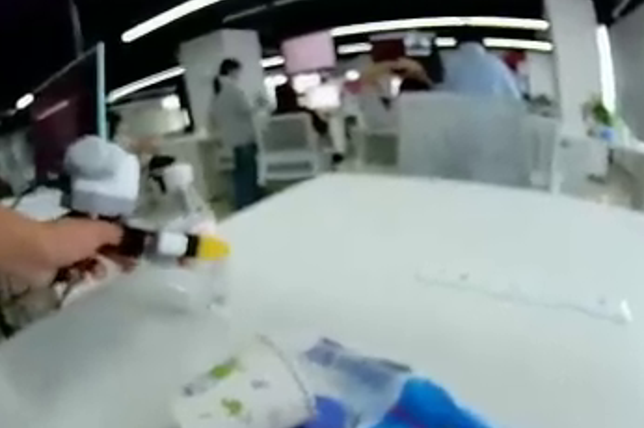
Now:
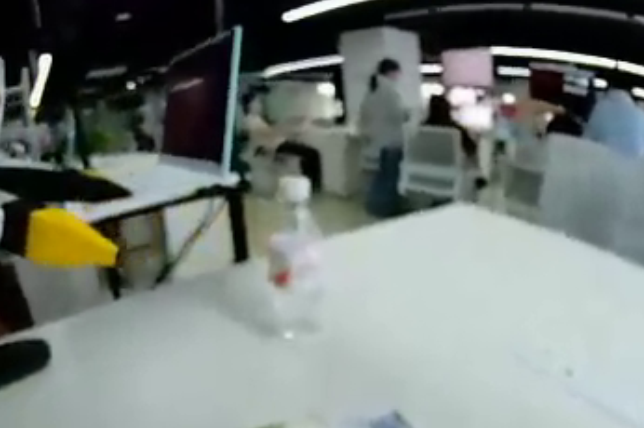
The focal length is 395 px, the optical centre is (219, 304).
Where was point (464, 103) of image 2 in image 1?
[309, 87]
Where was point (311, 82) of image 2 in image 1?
[155, 98]
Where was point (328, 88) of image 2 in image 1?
[172, 101]
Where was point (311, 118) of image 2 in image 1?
[160, 133]
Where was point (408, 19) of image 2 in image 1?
[246, 18]
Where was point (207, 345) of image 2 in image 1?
[129, 338]
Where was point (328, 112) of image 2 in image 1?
[175, 124]
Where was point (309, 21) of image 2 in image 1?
[149, 37]
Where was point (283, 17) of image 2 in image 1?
[123, 38]
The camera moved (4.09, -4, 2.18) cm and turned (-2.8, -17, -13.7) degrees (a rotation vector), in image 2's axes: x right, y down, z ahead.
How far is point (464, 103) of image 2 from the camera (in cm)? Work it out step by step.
In image 1: (309, 87)
Lens distortion: too large to triangulate
Depth ~ 259.4 cm
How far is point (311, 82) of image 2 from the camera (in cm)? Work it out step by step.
In image 1: (155, 98)
Lens distortion: too large to triangulate
Depth ~ 469.3 cm
